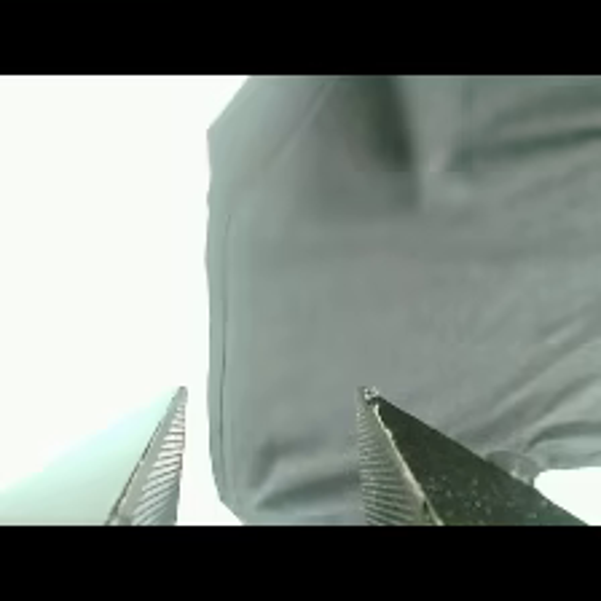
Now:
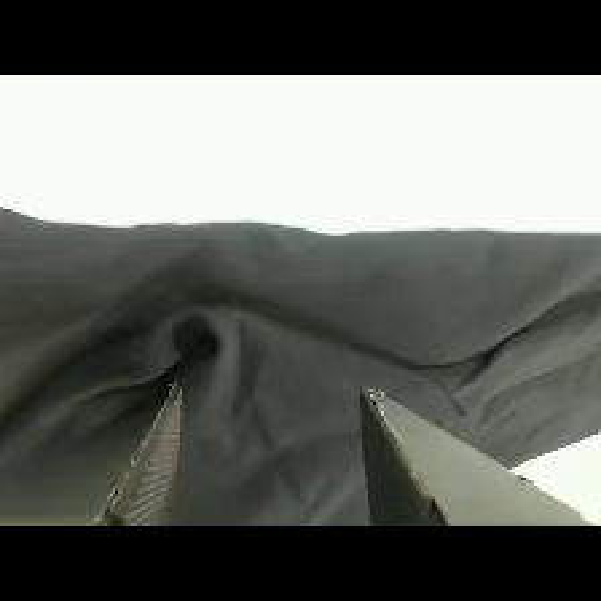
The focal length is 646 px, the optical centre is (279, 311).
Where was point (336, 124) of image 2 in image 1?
out of view
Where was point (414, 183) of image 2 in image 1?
out of view
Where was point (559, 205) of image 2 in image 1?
out of view
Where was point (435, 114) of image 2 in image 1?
out of view
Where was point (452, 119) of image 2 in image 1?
out of view
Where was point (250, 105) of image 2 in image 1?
out of view
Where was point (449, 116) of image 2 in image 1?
out of view
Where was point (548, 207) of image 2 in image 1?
out of view
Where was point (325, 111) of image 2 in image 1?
out of view
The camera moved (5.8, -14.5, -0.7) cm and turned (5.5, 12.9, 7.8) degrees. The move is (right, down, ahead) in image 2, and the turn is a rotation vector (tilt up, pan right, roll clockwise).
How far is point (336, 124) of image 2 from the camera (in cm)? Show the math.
In image 1: out of view, so can't triangulate
Depth by eye ≈ 23.7 cm
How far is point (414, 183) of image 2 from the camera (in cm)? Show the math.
In image 1: out of view, so can't triangulate
Depth by eye ≈ 28.0 cm
